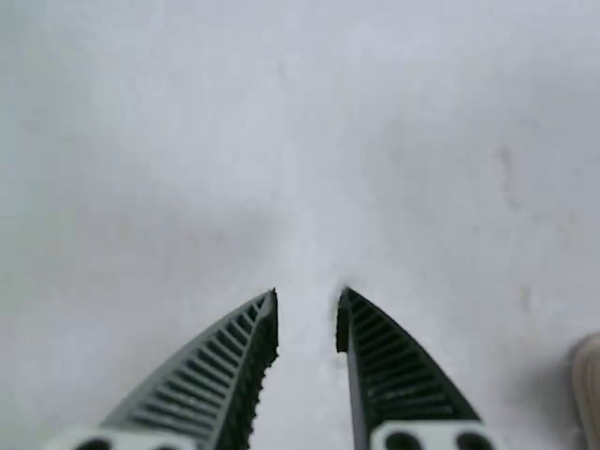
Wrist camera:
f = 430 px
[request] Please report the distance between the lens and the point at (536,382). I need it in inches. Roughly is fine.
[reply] Close to 7 inches.
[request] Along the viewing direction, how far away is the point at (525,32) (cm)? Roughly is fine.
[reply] It's about 17 centimeters away.
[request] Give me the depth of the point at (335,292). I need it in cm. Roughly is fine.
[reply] About 17 centimeters.
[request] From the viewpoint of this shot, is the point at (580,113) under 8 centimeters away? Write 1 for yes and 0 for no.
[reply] 0
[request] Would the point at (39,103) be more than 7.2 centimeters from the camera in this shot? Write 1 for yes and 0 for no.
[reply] 1
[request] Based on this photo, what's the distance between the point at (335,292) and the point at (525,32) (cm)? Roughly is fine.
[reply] That's roughly 13 centimeters.
